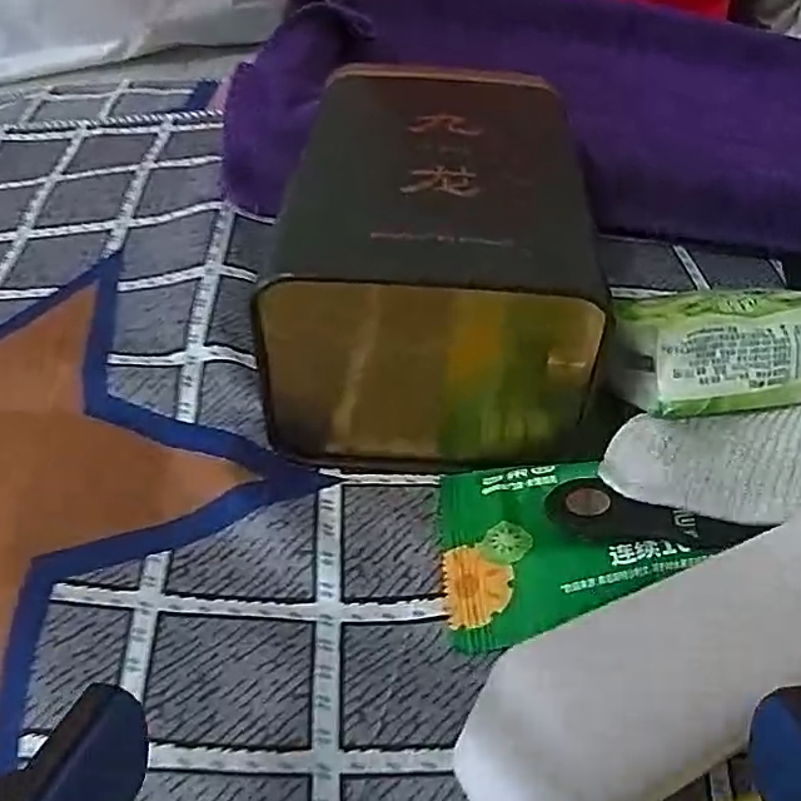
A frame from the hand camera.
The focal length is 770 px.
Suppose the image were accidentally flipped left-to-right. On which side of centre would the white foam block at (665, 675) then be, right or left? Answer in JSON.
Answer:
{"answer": "left"}
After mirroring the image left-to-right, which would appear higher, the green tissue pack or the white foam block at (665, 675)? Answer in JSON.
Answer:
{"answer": "the green tissue pack"}
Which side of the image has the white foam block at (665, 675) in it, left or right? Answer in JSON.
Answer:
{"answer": "right"}
